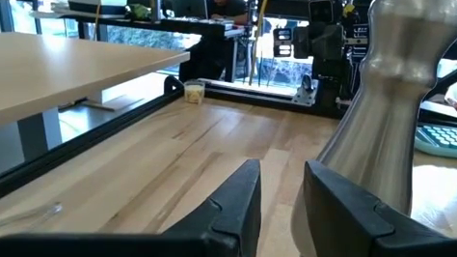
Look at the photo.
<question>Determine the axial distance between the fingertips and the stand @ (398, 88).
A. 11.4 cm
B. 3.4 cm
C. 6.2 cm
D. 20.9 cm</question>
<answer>B.</answer>
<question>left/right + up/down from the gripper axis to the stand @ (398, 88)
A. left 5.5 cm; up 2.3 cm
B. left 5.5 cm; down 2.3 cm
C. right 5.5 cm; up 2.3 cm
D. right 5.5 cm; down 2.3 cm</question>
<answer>C.</answer>
